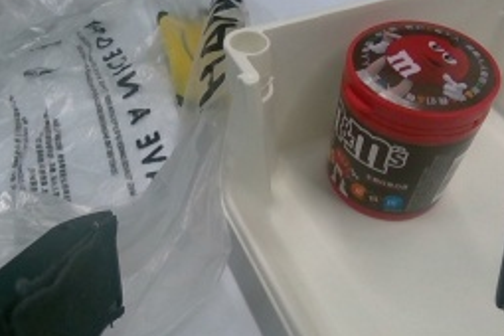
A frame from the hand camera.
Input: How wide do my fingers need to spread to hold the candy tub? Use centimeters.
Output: 5.8
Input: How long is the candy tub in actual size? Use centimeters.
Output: 9.4
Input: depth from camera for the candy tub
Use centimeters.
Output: 16.6
